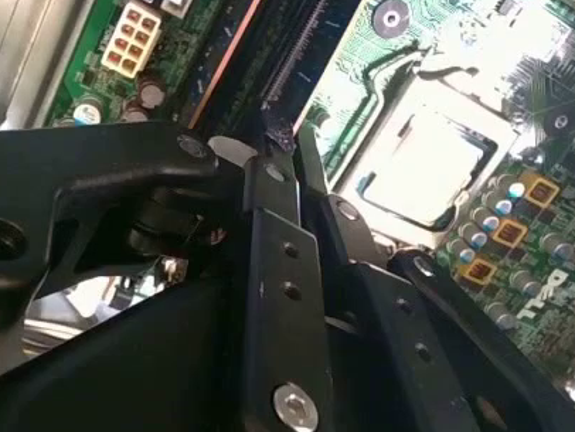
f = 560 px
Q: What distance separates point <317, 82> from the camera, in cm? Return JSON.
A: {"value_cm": 14}
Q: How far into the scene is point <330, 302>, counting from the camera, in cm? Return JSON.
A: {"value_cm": 11}
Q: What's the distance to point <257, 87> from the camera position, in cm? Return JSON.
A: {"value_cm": 16}
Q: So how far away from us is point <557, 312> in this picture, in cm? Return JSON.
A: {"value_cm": 24}
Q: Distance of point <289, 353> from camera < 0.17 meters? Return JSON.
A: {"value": true}
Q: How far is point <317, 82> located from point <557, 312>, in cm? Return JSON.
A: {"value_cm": 16}
